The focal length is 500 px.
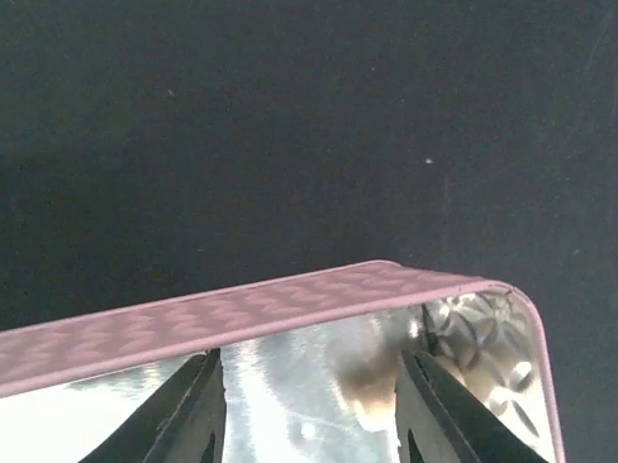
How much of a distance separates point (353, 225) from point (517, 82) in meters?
0.077

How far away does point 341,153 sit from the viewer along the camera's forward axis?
0.143m

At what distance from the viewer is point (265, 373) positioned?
0.131 meters

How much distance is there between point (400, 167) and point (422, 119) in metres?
0.017

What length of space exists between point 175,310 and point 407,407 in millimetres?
55

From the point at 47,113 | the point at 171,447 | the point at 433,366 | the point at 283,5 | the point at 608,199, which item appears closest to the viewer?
the point at 171,447

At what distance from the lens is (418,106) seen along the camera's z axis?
0.151 m

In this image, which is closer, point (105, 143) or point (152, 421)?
point (152, 421)

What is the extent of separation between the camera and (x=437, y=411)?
0.230ft

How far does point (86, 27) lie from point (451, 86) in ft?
0.351

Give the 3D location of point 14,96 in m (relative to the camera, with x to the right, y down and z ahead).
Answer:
(-0.070, -0.032, 0.113)

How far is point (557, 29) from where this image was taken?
0.562ft

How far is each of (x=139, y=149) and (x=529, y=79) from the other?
0.129m

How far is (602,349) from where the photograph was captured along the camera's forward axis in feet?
0.578

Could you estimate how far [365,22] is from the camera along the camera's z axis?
0.476 feet

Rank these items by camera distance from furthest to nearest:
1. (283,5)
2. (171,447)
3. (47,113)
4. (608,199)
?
(608,199), (283,5), (47,113), (171,447)

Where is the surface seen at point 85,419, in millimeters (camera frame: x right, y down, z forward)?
(-53, 44, 117)

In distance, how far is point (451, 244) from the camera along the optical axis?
155 mm

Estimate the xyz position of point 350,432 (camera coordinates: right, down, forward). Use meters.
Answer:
(0.011, 0.055, 0.139)

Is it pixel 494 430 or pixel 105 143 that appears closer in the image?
pixel 494 430

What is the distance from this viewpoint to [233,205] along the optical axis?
132 millimetres

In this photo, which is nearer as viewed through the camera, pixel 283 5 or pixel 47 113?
pixel 47 113

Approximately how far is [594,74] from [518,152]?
0.047 meters
